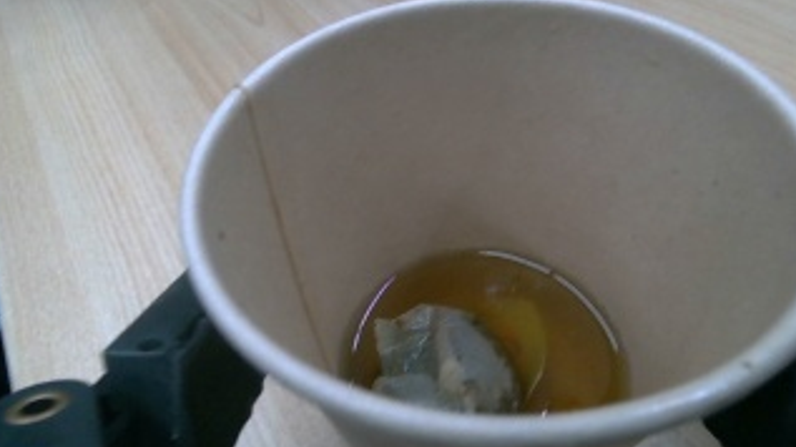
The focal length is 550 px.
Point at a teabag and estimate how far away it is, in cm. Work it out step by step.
Pixel: (448, 372)
Edge pixels: (381, 355), (507, 360)
Size in the image = sqrt((507 - 381)^2 + (360 - 355)^2) = 126 px
True size ≈ 2.3 cm
Distance = focal length * true size / size in the image = 550 * 2.3 / 126 = 10.0 cm
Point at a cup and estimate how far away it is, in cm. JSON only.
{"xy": [533, 124], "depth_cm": 9.7}
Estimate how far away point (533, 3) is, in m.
0.085
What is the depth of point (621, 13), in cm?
8.0
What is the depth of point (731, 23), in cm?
22.8
